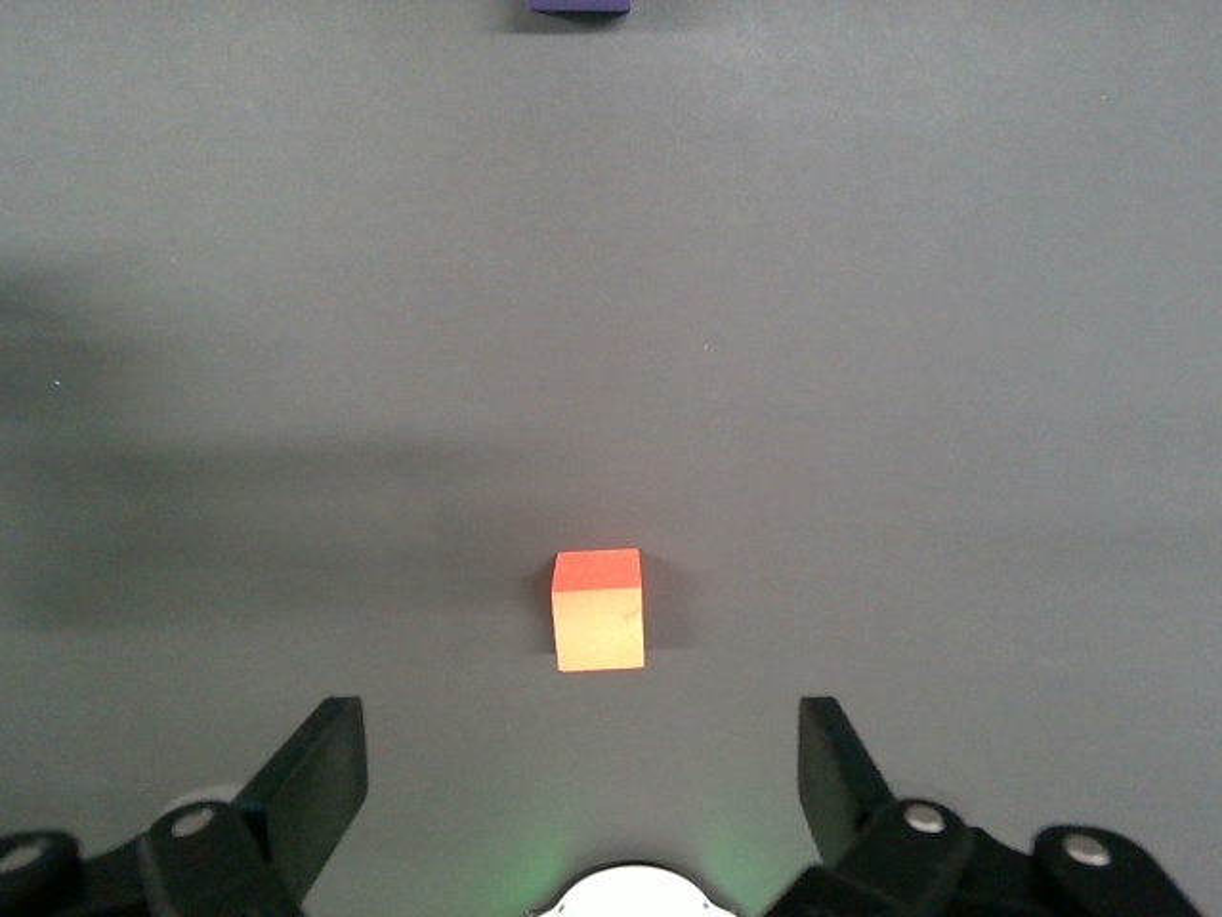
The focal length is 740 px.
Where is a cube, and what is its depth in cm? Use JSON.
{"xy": [596, 583], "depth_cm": 50.8}
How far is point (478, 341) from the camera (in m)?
0.498
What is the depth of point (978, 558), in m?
0.555
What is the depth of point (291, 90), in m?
0.448
